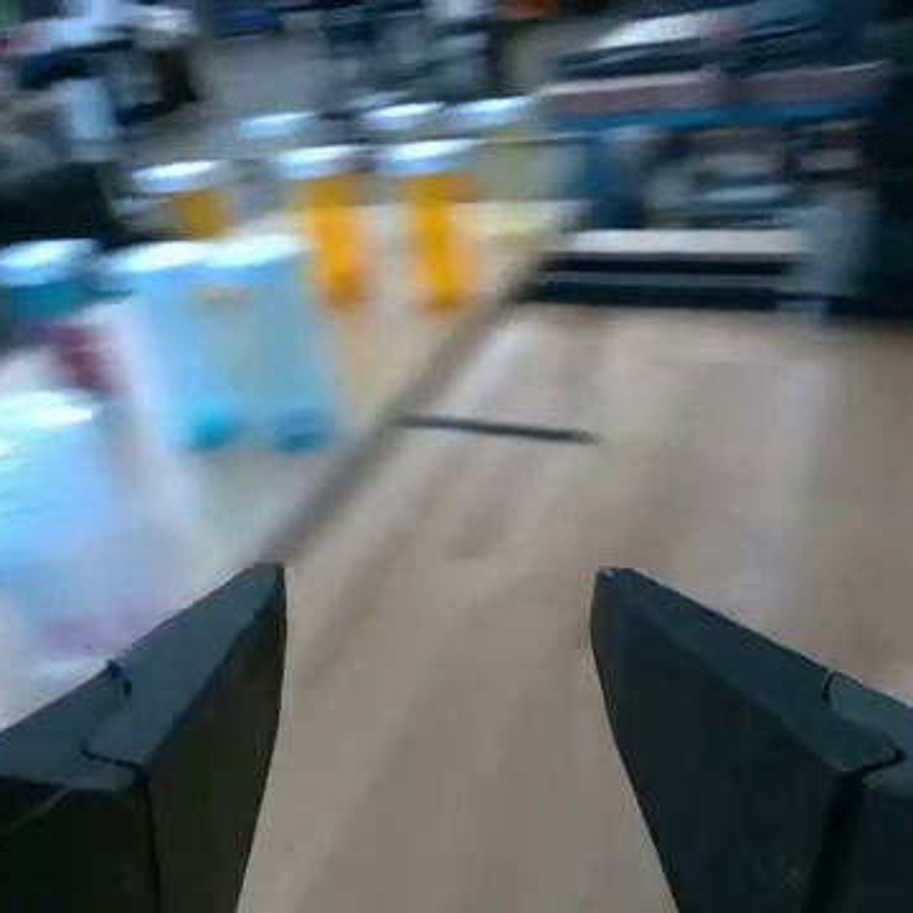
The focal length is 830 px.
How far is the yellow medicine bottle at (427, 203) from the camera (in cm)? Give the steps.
True size ≈ 6.3 cm
Edges: (427, 143), (427, 305)
Size in pixels = 305 − 143 = 162 px
Depth = focal length × true size ÷ size in pixels = 830 × 6.3 ÷ 162 = 32.3 cm
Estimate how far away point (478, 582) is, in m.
0.413
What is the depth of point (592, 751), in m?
0.318
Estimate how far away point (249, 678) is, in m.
0.082
